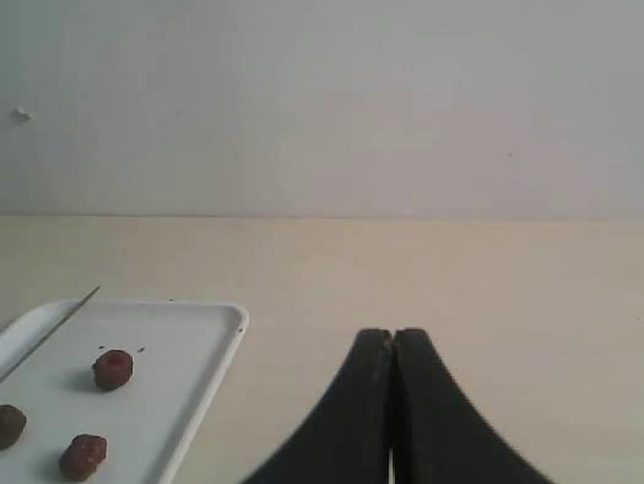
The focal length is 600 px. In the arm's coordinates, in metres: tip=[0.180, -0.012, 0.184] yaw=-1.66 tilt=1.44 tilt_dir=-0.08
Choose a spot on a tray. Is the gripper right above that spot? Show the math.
Tray: at (184, 350)
Going straight down, the gripper lands: below the image
Gap right in the image ≈ -0.165 m
Gap up in the image ≈ 0.277 m
Image right, in the arm's axes = (cos(yaw), sin(yaw)) = (cos(-1.66), sin(-1.66)) = (-0.089, -0.996)
Image up, in the arm's axes = (-sin(yaw), cos(yaw)) = (0.996, -0.089)
Move = gap right × image right + gap up × image up = -0.165 × (-0.089, -0.996) + 0.277 × (0.996, -0.089) = (0.291, 0.140) m
New position = tip + move = (0.180, -0.012) + (0.291, 0.140) = (0.471, 0.128) m
Distance to move = √(0.291² + 0.140²) = 0.323 m
Lined up (within 0.02 m)? 0.323 ≥ 0.02, so no
